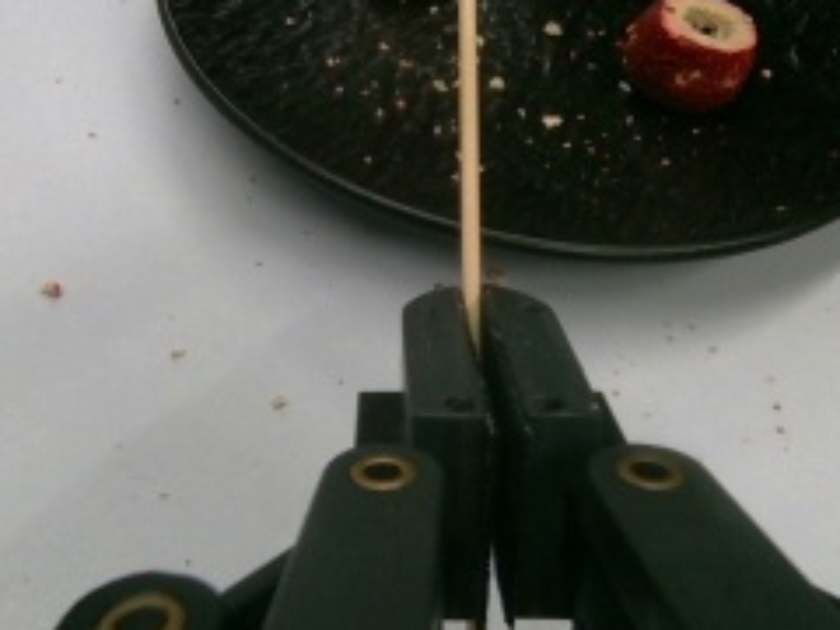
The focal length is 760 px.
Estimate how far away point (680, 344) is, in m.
0.168
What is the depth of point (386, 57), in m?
0.199
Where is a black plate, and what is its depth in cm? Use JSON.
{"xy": [316, 54], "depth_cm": 19.4}
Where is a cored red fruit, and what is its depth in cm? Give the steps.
Position in the image: (687, 43)
Endpoints: (635, 23), (747, 79)
Size in the image = sqrt((747 - 635)^2 + (79 - 23)^2) = 125 px
Actual size: about 3.1 cm
Distance = focal length * actual size / size in the image = 760 * 3.1 / 125 = 18.8 cm
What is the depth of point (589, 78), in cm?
20.3
